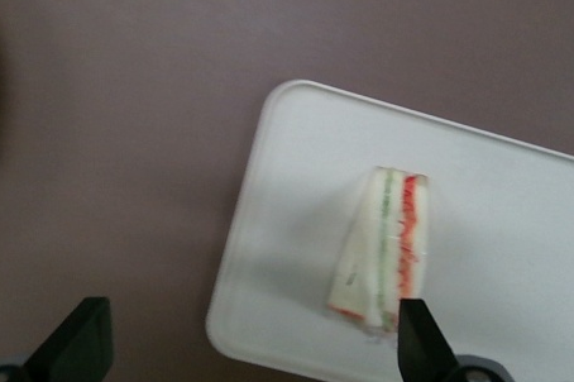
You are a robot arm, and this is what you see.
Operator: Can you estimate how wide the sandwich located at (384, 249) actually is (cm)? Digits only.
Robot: 7.2
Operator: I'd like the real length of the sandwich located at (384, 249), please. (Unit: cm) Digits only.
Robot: 14.9
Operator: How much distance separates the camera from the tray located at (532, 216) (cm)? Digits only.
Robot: 45.1
